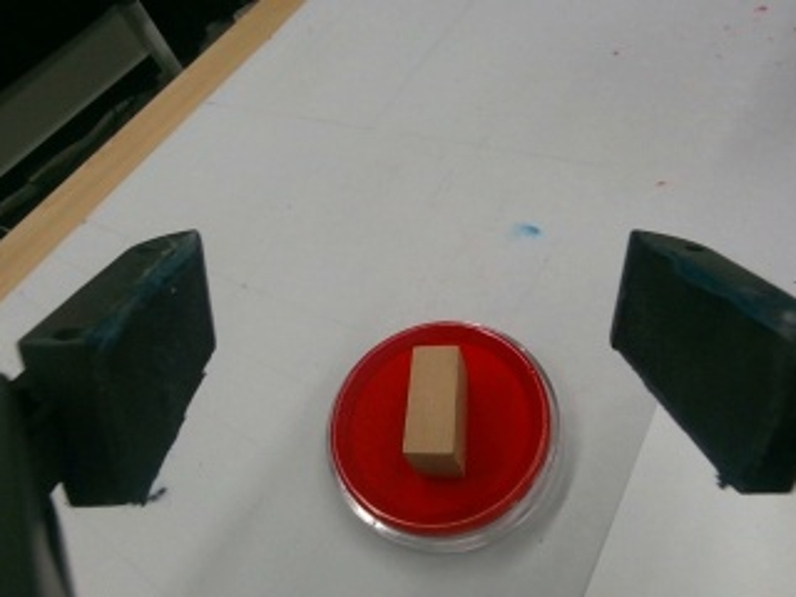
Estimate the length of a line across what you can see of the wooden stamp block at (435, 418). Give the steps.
Actual span ~ 3.8 cm
Edge pixels: (433, 473), (439, 346)
Apparent span = sqrt((439 - 433)**2 + (473 - 346)**2) = 127 px
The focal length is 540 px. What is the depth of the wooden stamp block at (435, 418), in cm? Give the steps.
Depth = focal length * actual span / apparent span = 540 * 3.8 / 127 = 16.2 cm
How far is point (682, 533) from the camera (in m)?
0.156
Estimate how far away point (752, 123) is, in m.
0.236
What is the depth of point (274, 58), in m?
0.396
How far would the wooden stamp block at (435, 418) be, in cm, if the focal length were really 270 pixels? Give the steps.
Depth = focal length * actual span / apparent span = 270 * 3.8 / 127 = 8.1 cm
